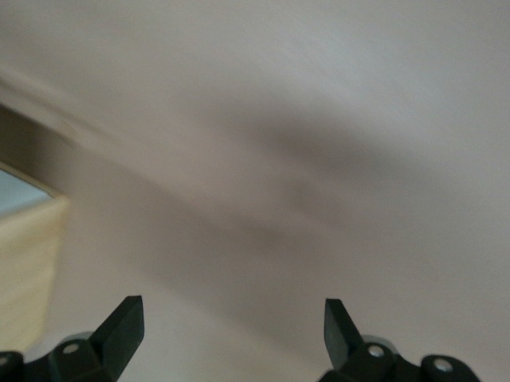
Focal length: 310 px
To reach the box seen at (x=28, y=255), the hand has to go left.
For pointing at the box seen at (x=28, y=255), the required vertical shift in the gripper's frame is down.
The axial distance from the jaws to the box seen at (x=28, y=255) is 190mm.
